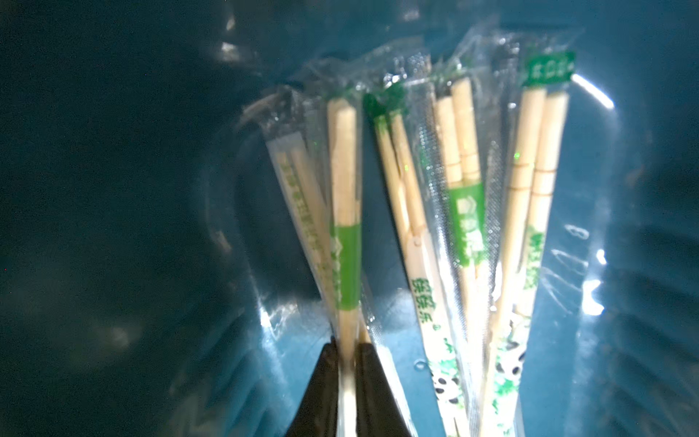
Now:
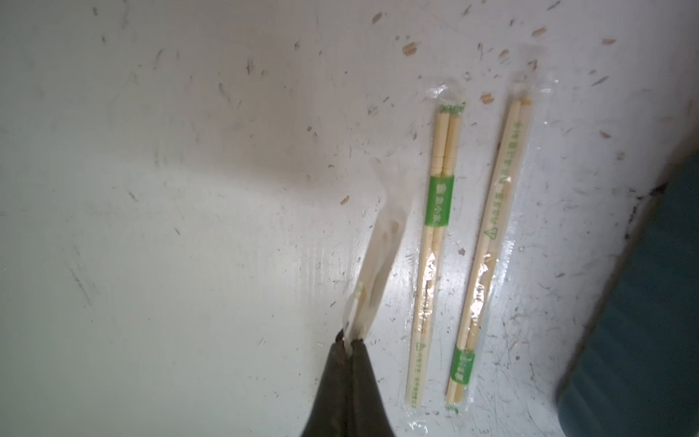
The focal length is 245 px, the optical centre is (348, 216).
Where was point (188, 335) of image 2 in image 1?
out of view
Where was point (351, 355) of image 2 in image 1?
on the gripper
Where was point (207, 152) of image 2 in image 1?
out of view
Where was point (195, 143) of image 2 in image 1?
out of view
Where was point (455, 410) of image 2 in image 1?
out of view
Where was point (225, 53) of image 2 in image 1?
out of view
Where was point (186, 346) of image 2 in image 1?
out of view
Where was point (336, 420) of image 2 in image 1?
on the gripper
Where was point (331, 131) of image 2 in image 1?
out of view
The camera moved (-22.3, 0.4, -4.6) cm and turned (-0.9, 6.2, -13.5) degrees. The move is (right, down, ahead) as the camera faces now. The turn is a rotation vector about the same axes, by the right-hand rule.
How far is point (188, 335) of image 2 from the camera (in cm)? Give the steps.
Same point in image 1: out of view, so can't triangulate
Depth by eye ≈ 18.1 cm
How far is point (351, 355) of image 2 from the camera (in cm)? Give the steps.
Same point in image 1: it moves with the camera, so can't triangulate
Depth by eye ≈ 8.5 cm
